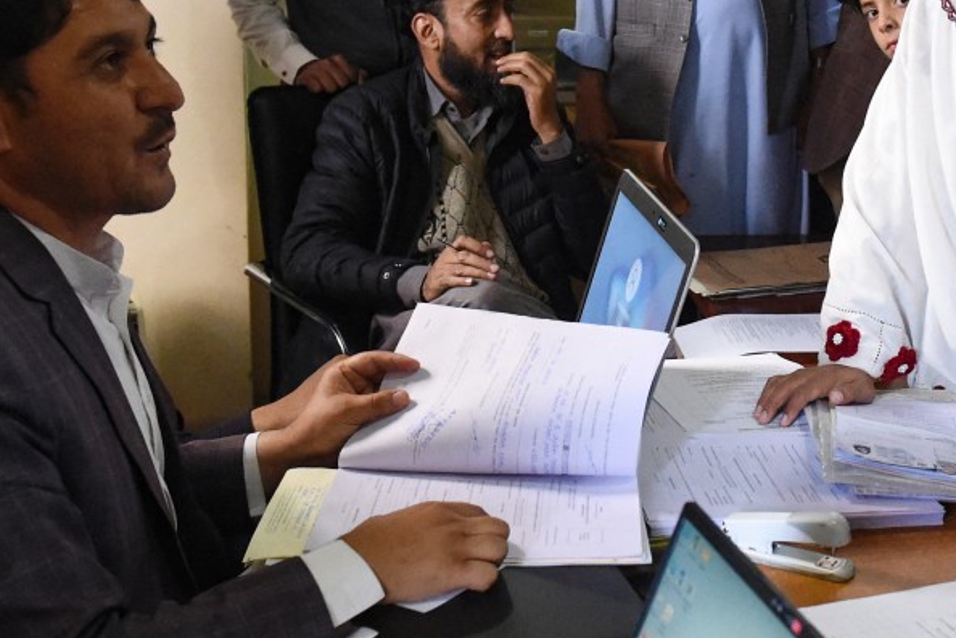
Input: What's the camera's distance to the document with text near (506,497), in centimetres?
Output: 207 cm
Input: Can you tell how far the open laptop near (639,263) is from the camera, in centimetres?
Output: 245 cm
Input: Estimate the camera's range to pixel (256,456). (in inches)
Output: 88 in
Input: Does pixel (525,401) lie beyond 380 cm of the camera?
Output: no
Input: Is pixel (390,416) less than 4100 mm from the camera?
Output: yes
